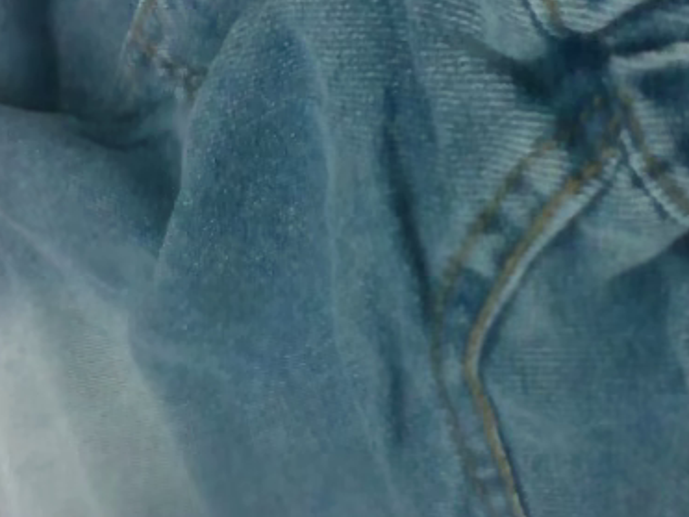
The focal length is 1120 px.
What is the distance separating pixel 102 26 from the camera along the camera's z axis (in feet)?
0.951

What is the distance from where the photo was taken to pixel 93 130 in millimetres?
300

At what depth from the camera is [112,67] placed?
0.950 ft

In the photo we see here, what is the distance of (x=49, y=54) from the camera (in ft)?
1.033

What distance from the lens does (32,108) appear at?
0.322m

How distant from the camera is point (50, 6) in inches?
12.16
